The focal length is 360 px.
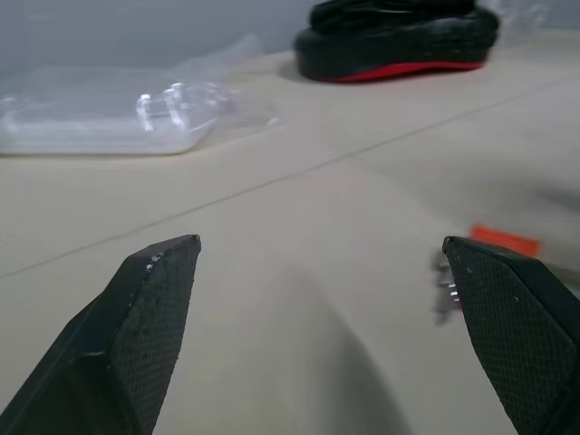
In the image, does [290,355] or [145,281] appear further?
[290,355]

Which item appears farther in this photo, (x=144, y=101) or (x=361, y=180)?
(x=144, y=101)

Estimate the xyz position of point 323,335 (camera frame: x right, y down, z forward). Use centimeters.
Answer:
(1.2, 4.3, 13.2)

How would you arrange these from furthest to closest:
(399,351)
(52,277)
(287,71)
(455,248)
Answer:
(287,71) > (52,277) > (399,351) > (455,248)

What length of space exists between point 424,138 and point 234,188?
0.495ft

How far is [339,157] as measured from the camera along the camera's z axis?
256mm

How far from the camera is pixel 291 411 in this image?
0.109 m

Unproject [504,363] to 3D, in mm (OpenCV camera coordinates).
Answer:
(44, 29, 73)

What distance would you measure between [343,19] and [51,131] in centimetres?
32.1

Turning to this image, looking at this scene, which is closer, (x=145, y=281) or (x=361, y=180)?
(x=145, y=281)

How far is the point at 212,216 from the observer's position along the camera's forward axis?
0.676 feet

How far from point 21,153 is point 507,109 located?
420 millimetres

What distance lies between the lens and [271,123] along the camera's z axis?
322 mm

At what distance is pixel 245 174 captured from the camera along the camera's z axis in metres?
0.247

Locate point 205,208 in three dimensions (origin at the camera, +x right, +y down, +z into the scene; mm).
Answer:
(-51, -7, 213)

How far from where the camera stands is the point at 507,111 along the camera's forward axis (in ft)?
1.006

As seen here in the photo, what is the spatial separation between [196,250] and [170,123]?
20.7cm

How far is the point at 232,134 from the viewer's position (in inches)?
11.92

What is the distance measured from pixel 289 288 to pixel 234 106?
0.213 metres

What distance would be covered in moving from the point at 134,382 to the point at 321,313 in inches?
3.49

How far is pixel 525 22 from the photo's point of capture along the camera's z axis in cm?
49.3

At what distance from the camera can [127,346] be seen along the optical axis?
0.197 ft

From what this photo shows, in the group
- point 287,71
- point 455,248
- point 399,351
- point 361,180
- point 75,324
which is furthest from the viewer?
point 287,71
